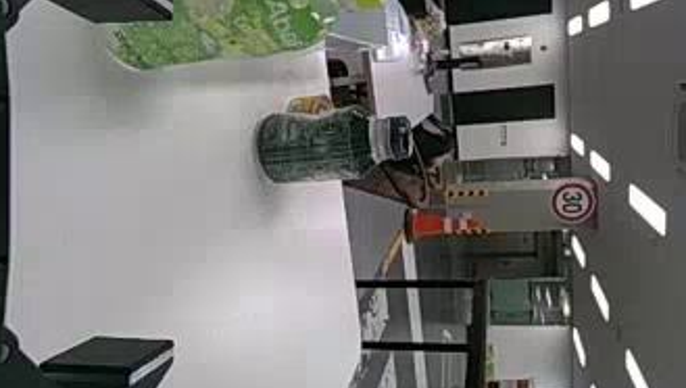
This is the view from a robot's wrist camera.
Q: What distance separates the point at (486, 126) from the point at (415, 23) in m? Tell me briefly.
A: Around 9.79 m.
Q: What distance separates the point at (474, 5) from the point at (616, 351) in m? Tell me briefly.
A: Around 7.84 m.
Q: What distance separates the point at (622, 184) from the point at (536, 357) in m? Tell me briefly.
A: Around 6.86 m.
Q: Can you tell how far the point at (217, 345) is from the camera in m? Tell me briefly.
A: 0.39 m, roughly.
Q: How far off is the point at (474, 5) from whoever took this picture in m? Answer in a sentence.
A: I'd estimate 10.23 m.
Q: depth from camera for the point at (622, 184)
Give it in m. Tell me briefly.
A: 6.14 m, roughly.
